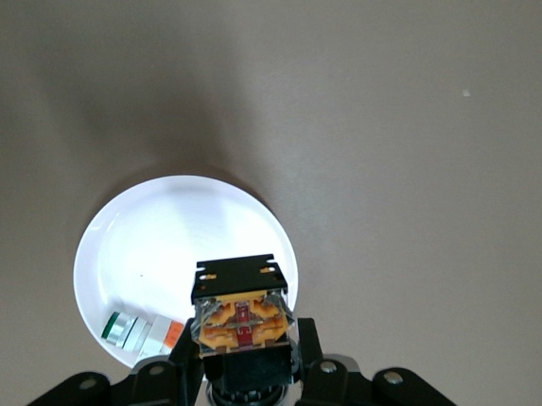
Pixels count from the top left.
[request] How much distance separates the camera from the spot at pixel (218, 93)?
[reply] 0.295m.
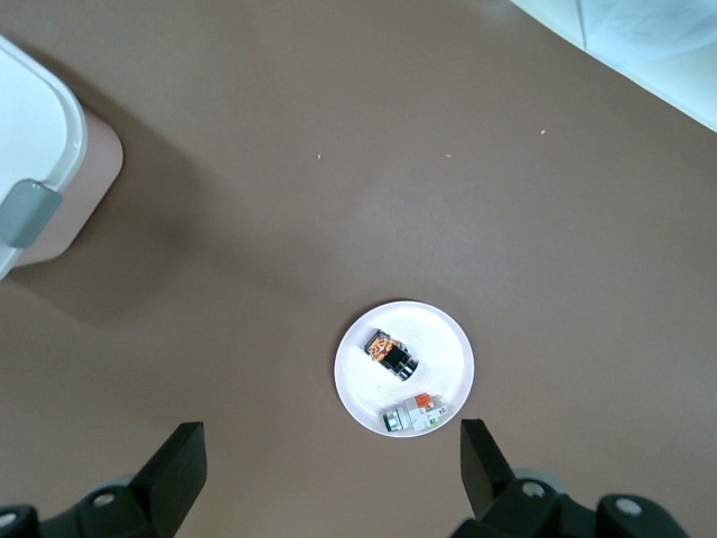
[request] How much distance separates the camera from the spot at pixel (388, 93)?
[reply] 0.554m.
